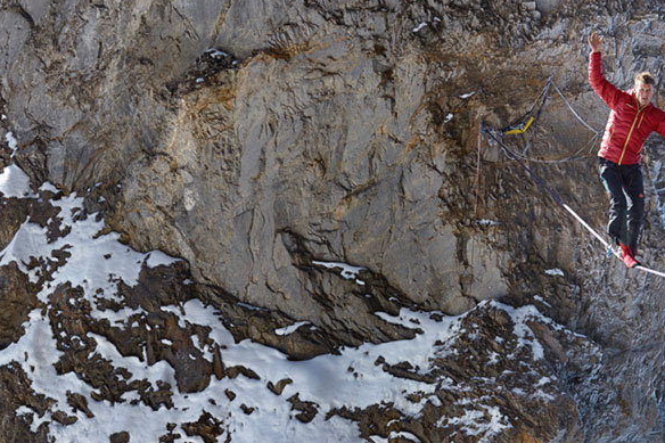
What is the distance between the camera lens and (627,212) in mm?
10622

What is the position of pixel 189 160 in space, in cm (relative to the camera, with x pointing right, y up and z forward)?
(-255, 107, 1445)

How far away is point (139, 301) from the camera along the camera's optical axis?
14499 millimetres

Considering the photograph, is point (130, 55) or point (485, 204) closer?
point (485, 204)

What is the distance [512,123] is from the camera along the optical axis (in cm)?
1304

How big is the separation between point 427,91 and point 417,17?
1178mm

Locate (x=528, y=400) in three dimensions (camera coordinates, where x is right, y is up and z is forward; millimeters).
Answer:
(2959, -2694, 11781)

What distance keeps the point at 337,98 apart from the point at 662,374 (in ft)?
23.6

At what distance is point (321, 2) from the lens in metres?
13.8

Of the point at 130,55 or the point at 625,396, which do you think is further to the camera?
the point at 130,55

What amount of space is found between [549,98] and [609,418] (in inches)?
204

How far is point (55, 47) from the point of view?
55.1ft

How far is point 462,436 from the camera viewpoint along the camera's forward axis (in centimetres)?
1182

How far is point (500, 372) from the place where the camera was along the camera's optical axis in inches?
475

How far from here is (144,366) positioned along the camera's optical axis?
14015 mm

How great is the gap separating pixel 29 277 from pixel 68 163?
2598 millimetres

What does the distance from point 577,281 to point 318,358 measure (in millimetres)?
4472

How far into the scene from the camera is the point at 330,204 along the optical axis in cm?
1396

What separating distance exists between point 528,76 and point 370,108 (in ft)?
8.56

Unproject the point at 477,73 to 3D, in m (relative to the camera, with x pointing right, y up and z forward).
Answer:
(2.34, 2.36, 13.12)
